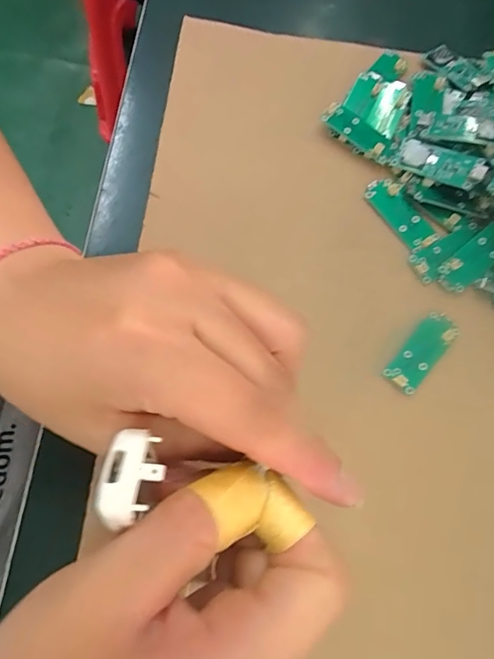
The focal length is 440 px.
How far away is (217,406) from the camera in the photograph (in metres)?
0.115

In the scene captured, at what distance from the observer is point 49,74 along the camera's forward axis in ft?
3.598

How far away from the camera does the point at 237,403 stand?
11.6cm

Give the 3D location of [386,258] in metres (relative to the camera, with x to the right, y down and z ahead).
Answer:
(0.084, -0.043, 0.268)

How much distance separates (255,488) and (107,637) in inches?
1.93

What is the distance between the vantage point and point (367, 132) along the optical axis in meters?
0.272

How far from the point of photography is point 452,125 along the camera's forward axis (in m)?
0.255

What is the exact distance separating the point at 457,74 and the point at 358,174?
9.3 centimetres

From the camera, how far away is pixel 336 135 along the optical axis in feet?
0.896

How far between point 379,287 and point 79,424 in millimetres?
203

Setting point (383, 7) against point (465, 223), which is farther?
point (383, 7)

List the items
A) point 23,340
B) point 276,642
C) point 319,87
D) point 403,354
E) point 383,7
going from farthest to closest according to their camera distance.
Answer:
point 383,7 > point 319,87 > point 403,354 > point 23,340 > point 276,642

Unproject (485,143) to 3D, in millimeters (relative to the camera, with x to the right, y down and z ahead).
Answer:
(133, -104, 248)

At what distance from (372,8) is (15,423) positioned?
0.419 metres

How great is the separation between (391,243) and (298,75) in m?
0.136

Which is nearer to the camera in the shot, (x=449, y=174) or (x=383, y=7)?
(x=449, y=174)

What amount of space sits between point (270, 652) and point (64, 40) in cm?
171.3

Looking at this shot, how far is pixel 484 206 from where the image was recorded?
0.865 feet

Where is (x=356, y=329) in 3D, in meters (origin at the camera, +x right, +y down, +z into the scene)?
(0.071, 0.000, 0.287)

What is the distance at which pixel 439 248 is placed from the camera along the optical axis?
0.257 metres

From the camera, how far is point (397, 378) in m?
0.233

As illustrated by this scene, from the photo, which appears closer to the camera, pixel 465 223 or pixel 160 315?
pixel 160 315

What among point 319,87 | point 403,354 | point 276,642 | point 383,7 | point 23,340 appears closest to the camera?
point 276,642
